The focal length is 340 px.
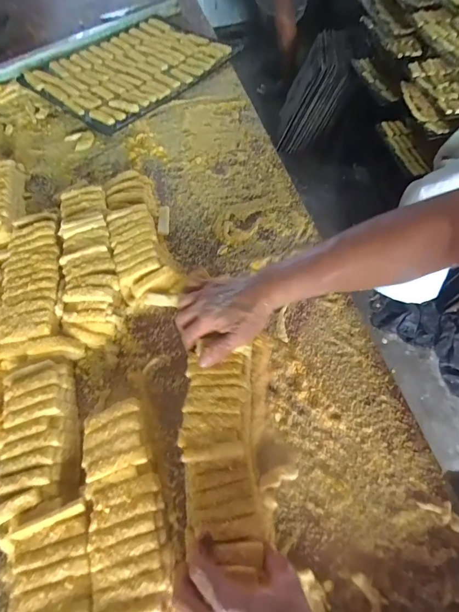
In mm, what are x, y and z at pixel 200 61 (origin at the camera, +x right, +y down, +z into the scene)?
(-70, -606, 891)

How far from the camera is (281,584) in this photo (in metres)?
0.279

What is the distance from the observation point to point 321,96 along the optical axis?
1644 mm

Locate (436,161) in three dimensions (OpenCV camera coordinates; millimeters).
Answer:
(715, -495, 1191)

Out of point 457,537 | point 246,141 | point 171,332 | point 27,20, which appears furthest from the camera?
point 27,20

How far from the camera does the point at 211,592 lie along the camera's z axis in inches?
10.49

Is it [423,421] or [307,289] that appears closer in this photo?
[307,289]

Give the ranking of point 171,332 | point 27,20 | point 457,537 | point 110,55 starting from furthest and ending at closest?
point 27,20 → point 110,55 → point 171,332 → point 457,537

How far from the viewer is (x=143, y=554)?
0.323 m

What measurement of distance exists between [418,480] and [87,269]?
1.689 ft

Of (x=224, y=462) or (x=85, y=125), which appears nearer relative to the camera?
(x=224, y=462)

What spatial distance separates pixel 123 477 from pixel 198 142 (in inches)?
25.38

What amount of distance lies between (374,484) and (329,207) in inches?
58.43

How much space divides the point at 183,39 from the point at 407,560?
1.173m

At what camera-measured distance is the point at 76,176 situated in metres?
0.701

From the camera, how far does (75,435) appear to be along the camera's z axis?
0.421 m

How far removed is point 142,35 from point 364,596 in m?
1.262

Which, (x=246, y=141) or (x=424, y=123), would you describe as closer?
(x=246, y=141)

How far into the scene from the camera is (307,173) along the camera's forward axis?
6.017ft

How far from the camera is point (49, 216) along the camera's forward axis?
58.3 cm

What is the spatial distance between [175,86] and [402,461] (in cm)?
89.6

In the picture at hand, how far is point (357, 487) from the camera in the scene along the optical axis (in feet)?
1.237

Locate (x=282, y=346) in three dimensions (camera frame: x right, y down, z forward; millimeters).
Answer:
(75, 58, 478)
